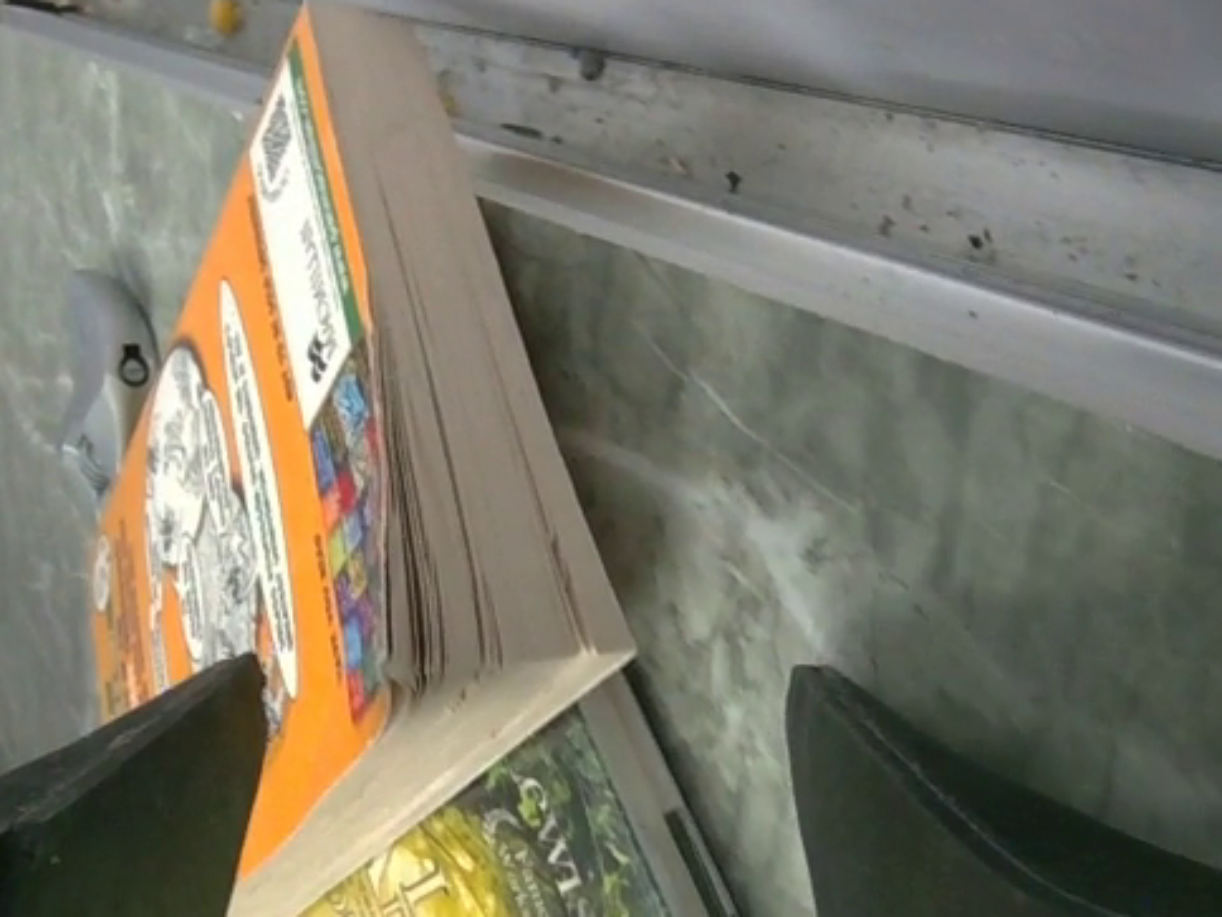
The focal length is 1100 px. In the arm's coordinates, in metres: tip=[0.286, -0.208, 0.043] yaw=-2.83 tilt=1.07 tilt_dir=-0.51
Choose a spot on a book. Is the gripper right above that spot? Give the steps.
Book: at (342, 516)
Going straight down, the gripper lands at: (523, 685)
Gap right in the image ≈ -0.037 m
Gap up in the image ≈ 0.019 m
Image right, in the arm's axes = (cos(yaw), sin(yaw)) = (cos(-2.83), sin(-2.83)) = (-0.952, -0.307)
Image up, in the arm's axes = (-sin(yaw), cos(yaw)) = (0.307, -0.952)
Move = gap right · image right + gap up · image up = -0.037 · (-0.952, -0.307) + 0.019 · (0.307, -0.952) = (0.041, -0.007) m
Goal = tip + move = (0.286, -0.208) + (0.041, -0.007) = (0.327, -0.215) m
Distance to move = √(0.041² + (-0.007)²) = 0.042 m
Lined up (within 0.02 m)? 0.042 ≥ 0.02, so no
